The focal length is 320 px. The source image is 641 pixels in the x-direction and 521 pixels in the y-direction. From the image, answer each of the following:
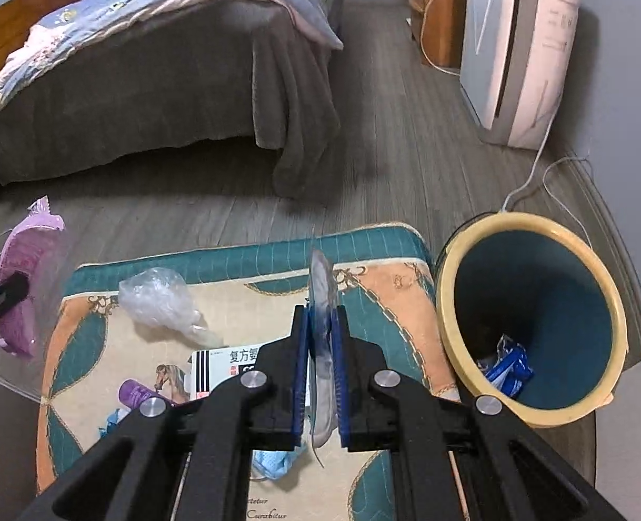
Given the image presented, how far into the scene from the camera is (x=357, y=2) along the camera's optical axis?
2.291 m

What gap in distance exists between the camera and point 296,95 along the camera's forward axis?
0.618 m

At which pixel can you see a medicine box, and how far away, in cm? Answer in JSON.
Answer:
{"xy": [230, 360], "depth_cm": 30.3}

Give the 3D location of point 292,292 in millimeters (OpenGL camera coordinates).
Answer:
(-31, -36, -358)

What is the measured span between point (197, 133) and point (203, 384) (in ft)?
2.082

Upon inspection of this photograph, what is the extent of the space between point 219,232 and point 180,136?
0.272 metres

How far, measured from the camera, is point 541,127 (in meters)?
0.762

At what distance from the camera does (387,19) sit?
5.943 feet

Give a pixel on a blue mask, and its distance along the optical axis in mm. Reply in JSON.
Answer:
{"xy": [271, 466], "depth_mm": 233}

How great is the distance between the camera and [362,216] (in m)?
0.732

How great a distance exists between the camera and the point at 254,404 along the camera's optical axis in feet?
0.243

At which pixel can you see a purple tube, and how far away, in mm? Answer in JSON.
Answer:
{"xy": [137, 393], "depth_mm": 276}

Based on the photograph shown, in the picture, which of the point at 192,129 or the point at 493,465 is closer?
the point at 493,465

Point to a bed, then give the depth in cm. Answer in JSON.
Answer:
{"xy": [156, 69], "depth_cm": 59.2}

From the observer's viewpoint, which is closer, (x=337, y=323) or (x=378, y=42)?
(x=337, y=323)

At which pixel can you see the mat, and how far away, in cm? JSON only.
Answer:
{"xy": [377, 294], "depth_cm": 34.5}

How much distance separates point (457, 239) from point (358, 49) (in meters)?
1.510

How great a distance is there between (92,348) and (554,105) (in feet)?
3.939

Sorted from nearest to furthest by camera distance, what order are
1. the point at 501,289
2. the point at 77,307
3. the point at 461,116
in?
1. the point at 77,307
2. the point at 501,289
3. the point at 461,116

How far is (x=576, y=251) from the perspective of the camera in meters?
0.325

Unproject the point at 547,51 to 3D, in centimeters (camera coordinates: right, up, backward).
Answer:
(61.4, 54.5, -56.8)

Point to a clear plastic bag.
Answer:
(161, 300)

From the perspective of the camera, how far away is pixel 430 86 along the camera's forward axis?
1108 millimetres
